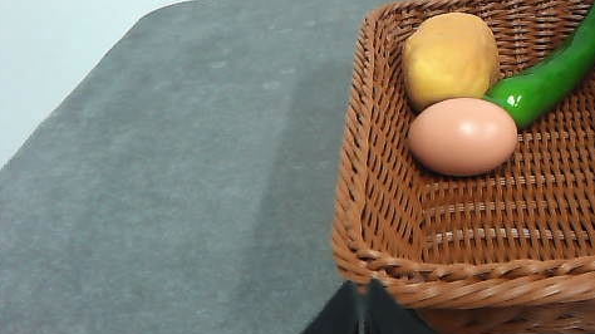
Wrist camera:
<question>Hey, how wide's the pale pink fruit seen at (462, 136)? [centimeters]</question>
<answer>That'd be about 5.9cm.</answer>
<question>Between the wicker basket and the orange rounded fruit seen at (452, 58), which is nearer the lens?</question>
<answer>The wicker basket is closer to the camera.</answer>
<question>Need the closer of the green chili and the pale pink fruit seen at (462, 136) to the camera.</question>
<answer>The pale pink fruit is in front.</answer>
